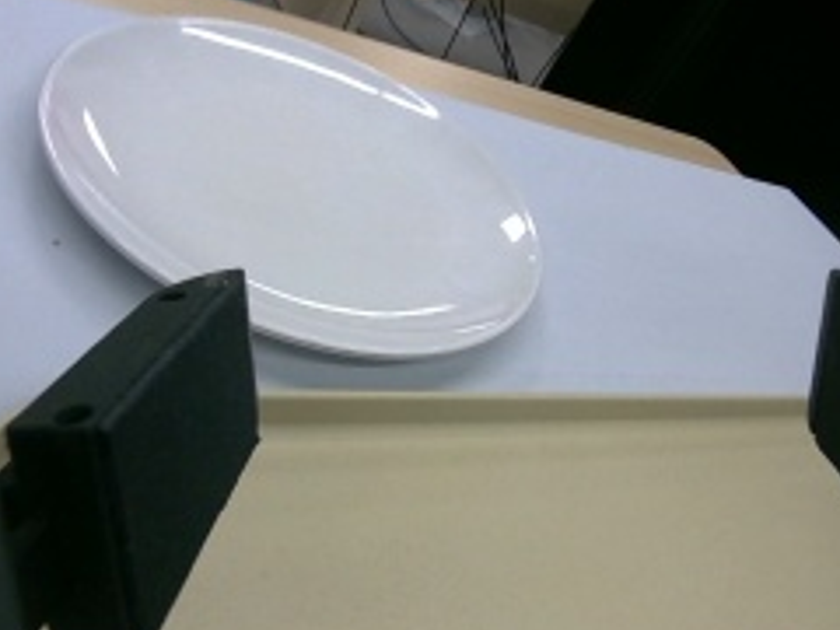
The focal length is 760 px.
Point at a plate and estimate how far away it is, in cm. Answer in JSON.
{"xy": [246, 155], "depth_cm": 31.7}
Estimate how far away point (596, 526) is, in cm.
26.2
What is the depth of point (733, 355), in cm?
40.7
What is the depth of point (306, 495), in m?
0.213
